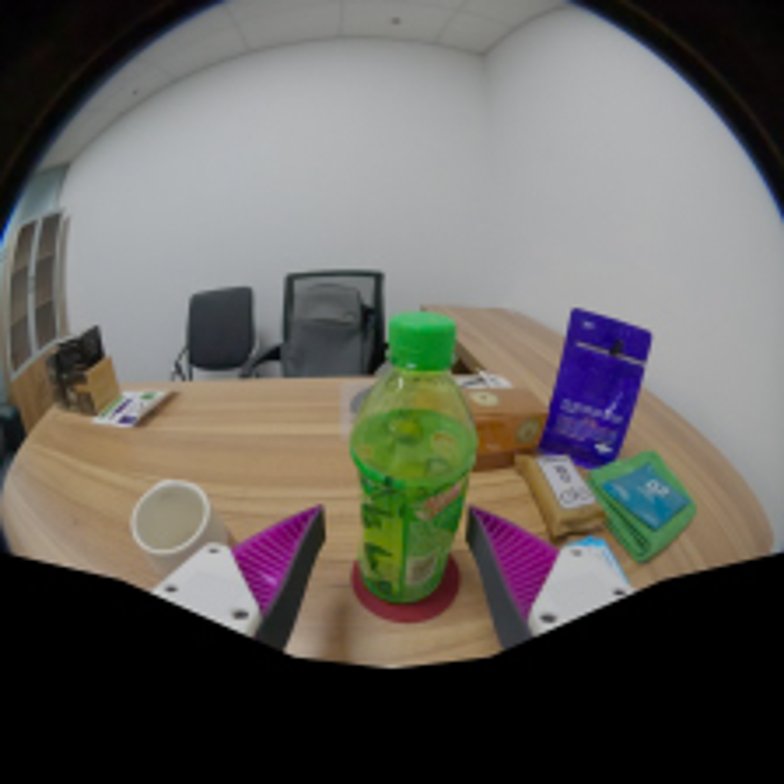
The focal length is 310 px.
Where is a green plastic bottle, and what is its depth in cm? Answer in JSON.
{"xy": [414, 435], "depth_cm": 12.2}
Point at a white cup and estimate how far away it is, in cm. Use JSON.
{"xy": [173, 519], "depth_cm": 18.6}
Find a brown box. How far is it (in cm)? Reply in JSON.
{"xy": [509, 421], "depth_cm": 31.5}
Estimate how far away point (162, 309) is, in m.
1.361
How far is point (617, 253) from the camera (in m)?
0.654
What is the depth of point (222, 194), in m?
1.172
